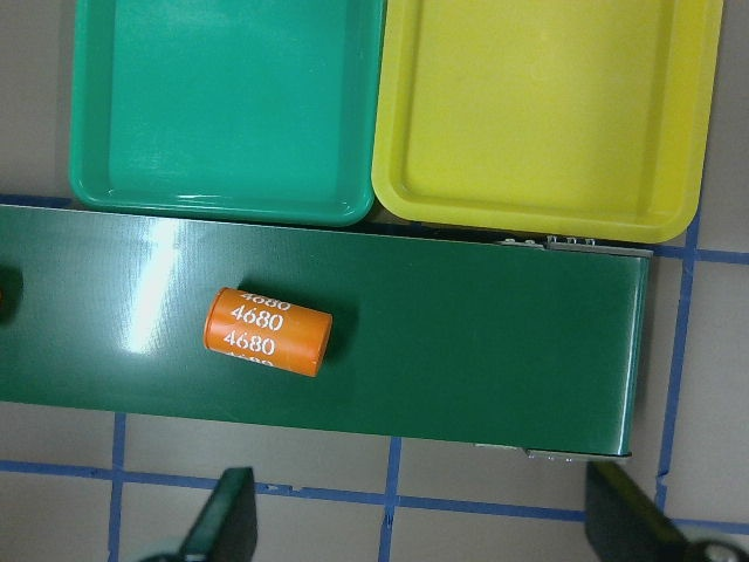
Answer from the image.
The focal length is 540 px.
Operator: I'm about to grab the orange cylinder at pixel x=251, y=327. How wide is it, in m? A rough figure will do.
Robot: I'd say 0.05 m.
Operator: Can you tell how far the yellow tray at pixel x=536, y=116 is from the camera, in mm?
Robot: About 462 mm.
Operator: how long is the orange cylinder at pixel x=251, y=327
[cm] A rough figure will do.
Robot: Around 9 cm, longest side.
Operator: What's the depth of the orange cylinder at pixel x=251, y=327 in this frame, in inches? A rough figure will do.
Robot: About 15 in.
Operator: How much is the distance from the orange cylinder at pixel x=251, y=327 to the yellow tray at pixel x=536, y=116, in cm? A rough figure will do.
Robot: Roughly 29 cm in a straight line.
